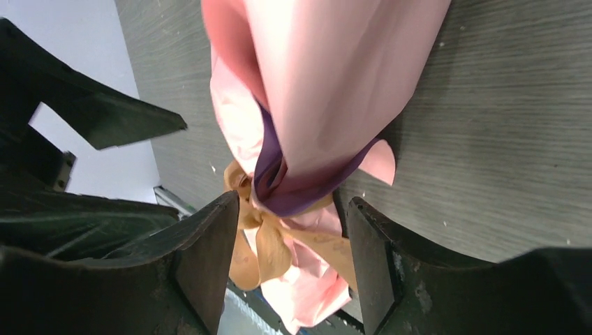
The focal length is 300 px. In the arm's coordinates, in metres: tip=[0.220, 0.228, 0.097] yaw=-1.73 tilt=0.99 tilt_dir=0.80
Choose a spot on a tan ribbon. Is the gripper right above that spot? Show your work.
Tan ribbon: at (323, 246)
Going straight down, the gripper lands at: (291, 202)
Offset right in the picture ≈ -0.003 m
Offset up in the picture ≈ -0.040 m
Picture right, in the arm's axes = (cos(yaw), sin(yaw)) = (cos(-1.73), sin(-1.73)) = (-0.159, -0.987)
Picture up, in the arm's axes = (-sin(yaw), cos(yaw)) = (0.987, -0.159)
Move = offset right × picture right + offset up × picture up = -0.003 × (-0.159, -0.987) + (-0.040) × (0.987, -0.159) = (-0.039, 0.009) m
Goal = tip + move = (0.220, 0.228) + (-0.039, 0.009) = (0.181, 0.237) m
Distance to move = √((-0.039)² + 0.009²) = 0.040 m
Lined up (within 0.02 m)? 0.040 ≥ 0.02, so no
